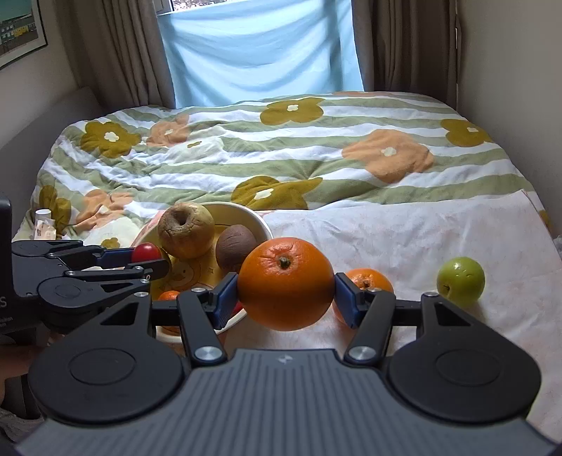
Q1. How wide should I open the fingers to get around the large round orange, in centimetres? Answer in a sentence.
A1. A grasp on the large round orange requires a jaw opening of about 4.9 cm.

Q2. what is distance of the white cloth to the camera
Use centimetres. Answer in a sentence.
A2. The white cloth appears at a camera distance of 30.4 cm.

